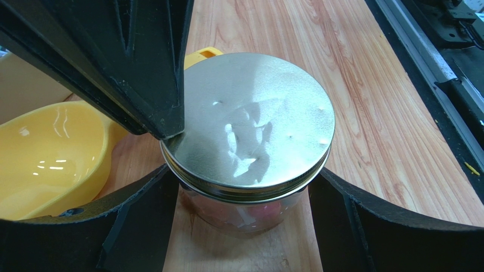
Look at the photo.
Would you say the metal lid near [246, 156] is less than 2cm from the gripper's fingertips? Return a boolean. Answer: False
